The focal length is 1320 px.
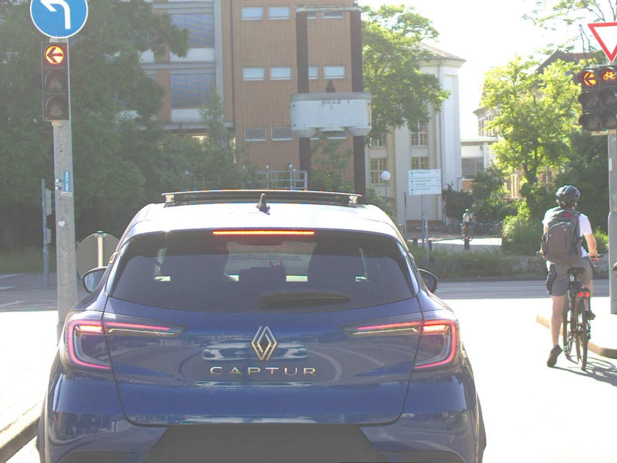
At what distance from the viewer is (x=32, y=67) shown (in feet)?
170

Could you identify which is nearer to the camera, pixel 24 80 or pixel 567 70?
pixel 24 80

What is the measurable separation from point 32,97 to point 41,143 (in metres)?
2.72

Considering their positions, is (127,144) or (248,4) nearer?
(127,144)

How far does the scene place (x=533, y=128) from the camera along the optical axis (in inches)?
2970

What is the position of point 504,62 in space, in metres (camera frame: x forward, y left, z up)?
(77.90, -11.59, 9.88)

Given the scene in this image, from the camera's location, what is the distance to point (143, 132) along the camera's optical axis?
6395 cm

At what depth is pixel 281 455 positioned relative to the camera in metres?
4.89

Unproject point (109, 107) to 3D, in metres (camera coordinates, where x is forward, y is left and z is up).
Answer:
(53.83, 8.10, 5.04)

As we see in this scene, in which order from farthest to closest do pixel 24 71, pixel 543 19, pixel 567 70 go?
pixel 567 70
pixel 543 19
pixel 24 71

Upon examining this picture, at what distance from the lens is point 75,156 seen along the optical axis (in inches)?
2066

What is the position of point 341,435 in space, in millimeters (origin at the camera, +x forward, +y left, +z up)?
(4854, -120, -742)

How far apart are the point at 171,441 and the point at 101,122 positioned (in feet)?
159

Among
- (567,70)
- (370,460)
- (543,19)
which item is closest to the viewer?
(370,460)

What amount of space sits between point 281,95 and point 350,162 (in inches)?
554

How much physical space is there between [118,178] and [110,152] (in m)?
1.25

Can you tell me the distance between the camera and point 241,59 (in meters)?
79.4

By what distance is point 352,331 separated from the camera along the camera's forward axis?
4.95 metres

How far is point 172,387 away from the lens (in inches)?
193

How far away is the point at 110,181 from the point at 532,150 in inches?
1341

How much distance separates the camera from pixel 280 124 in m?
79.5

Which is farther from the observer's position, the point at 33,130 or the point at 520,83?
the point at 520,83

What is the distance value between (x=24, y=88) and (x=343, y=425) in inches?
1973
